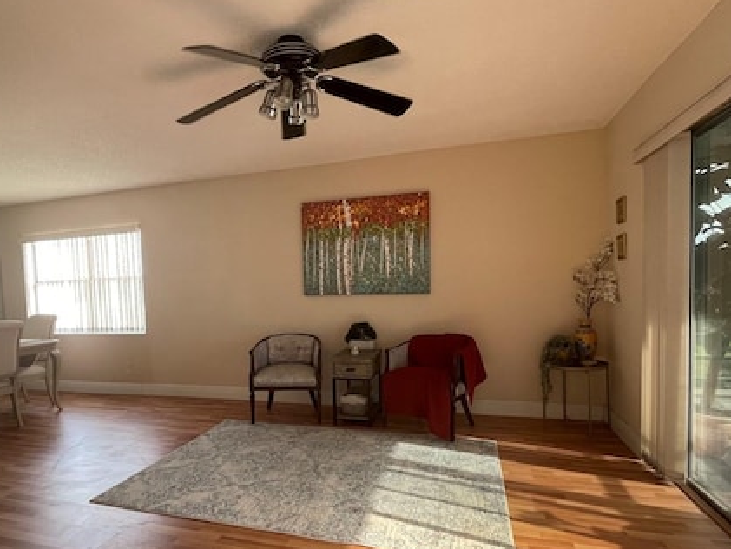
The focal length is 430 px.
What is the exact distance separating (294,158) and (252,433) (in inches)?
102

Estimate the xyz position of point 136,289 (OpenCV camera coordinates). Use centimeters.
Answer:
(-285, 19, 493)

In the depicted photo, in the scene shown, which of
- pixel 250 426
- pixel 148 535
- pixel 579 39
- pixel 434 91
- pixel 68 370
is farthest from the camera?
pixel 68 370

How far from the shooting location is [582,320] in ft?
12.4

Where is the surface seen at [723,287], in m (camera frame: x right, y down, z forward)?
(1.78, 0.09, 2.47)

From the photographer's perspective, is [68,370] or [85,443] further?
[68,370]

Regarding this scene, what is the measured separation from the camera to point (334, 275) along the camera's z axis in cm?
436

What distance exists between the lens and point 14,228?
5.22m

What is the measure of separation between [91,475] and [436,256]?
3352 mm

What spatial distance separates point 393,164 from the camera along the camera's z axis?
430 centimetres

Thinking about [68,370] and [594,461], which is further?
[68,370]

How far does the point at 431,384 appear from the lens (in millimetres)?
3347

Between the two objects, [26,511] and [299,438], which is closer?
[26,511]

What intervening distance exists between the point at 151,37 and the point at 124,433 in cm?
309

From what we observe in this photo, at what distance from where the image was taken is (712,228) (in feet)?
8.46

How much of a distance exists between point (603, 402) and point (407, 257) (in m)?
2.07

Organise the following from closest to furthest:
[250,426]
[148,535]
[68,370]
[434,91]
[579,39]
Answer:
[148,535]
[579,39]
[434,91]
[250,426]
[68,370]

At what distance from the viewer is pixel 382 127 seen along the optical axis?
3.57 meters

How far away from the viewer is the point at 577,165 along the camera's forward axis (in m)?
4.03

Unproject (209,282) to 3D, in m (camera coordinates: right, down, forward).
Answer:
(-1.82, 0.11, 4.70)

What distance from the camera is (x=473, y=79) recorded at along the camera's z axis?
287 centimetres

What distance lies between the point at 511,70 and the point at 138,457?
142 inches

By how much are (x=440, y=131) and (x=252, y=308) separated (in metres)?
2.54
